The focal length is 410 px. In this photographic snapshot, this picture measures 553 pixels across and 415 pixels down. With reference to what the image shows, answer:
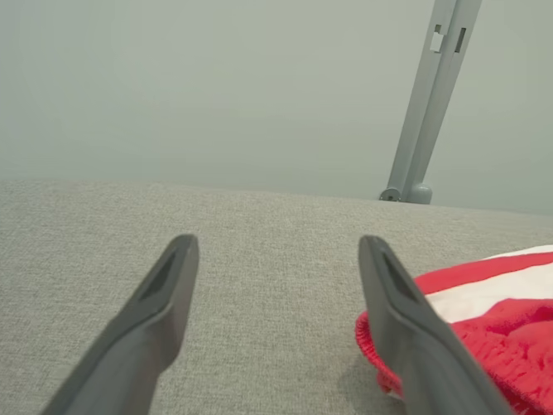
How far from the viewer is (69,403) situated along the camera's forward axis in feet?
0.20

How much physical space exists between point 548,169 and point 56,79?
823 mm

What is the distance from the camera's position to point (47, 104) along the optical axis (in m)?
0.63

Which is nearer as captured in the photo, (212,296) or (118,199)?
(212,296)

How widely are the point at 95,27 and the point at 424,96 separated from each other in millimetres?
501

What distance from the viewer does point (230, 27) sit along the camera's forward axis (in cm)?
58.6

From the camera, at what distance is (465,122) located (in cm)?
67.2

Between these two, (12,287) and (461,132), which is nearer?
(12,287)

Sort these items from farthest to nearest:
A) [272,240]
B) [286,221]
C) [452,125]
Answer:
[452,125] → [286,221] → [272,240]

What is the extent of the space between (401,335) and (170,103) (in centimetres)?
61.6

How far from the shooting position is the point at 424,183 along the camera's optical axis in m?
0.73

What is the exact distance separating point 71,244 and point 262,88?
1.382 ft

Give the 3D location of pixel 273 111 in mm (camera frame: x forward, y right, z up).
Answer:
(645, -4, 151)

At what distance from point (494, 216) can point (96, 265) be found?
355mm

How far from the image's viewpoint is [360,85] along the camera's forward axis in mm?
630

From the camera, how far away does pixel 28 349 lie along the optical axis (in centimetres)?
20.2

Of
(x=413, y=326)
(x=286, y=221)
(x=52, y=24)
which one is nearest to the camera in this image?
(x=413, y=326)

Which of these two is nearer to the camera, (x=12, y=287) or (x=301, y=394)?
(x=301, y=394)

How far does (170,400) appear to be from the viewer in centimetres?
18.5

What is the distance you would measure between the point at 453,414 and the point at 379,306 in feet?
0.09

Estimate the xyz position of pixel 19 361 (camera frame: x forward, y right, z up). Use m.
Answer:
(0.196, -0.130, -0.078)

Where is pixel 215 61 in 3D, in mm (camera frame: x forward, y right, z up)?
(608, -90, 216)

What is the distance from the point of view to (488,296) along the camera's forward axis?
240 millimetres
